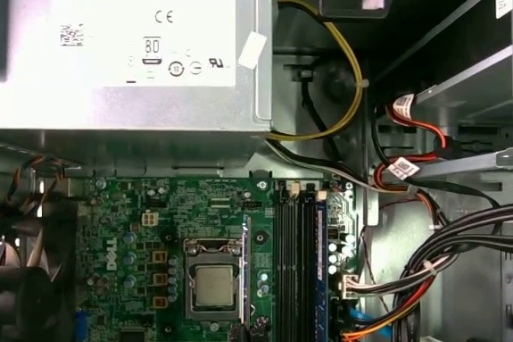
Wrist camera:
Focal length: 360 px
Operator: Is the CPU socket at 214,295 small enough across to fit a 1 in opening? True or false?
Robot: false
